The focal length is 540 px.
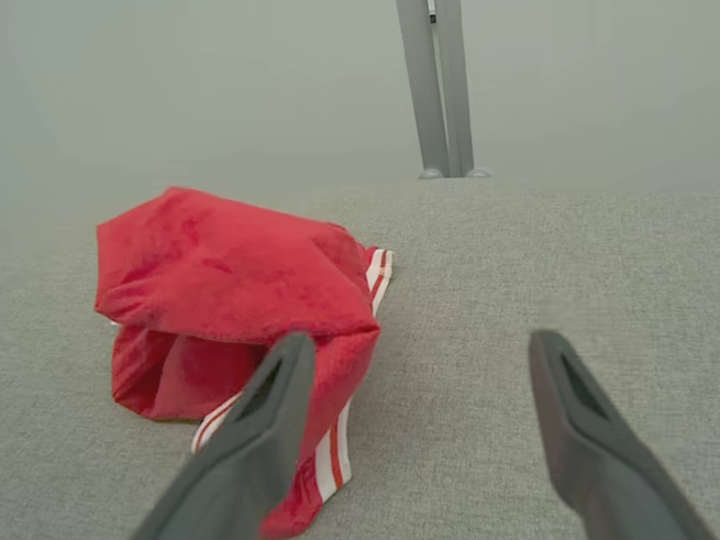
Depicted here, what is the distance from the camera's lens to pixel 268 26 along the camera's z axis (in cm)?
75.4

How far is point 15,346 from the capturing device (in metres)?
0.375

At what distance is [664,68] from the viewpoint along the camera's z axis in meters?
0.618

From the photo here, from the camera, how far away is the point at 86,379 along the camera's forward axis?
0.327 meters

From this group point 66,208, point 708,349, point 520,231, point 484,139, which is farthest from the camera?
point 484,139

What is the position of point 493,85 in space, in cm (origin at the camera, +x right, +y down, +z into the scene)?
(17.2, -23.6, 69.5)

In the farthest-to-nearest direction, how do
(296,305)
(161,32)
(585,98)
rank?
(161,32) → (585,98) → (296,305)

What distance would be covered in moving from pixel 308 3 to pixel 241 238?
0.585m

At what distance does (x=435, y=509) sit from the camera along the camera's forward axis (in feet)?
0.689

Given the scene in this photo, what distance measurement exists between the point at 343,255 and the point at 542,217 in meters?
0.190

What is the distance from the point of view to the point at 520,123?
27.93 inches

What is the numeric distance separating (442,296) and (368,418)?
95 millimetres

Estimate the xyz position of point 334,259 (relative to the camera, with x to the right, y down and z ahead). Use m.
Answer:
(-0.010, -0.004, 0.240)

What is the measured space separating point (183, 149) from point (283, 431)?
2.945ft

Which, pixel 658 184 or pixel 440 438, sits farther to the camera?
pixel 658 184

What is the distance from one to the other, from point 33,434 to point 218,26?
2.087ft

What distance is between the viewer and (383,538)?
8.14 inches

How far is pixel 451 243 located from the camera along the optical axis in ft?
1.200

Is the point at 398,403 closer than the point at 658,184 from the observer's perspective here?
Yes

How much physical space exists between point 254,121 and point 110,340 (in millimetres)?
557

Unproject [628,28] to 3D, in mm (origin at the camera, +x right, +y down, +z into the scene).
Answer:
(307, -276, 608)

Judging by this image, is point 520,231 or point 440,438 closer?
point 440,438

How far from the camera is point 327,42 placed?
74.2 cm
